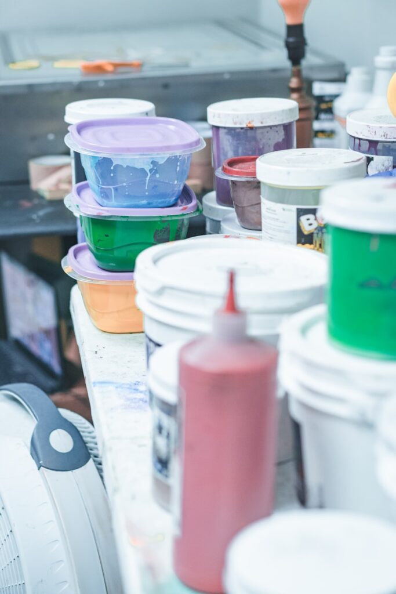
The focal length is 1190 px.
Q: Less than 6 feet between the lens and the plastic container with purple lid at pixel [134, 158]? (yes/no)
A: yes
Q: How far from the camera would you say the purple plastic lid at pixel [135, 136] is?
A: about 4.6 feet
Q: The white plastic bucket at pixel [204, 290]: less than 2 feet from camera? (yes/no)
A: no
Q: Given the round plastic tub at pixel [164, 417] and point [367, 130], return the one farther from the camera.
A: point [367, 130]
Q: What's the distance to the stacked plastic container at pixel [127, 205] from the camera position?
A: about 4.4 feet
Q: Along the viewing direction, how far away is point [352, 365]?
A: about 3.1 feet
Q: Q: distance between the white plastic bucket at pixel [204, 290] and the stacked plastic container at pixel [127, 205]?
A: about 1.0 feet
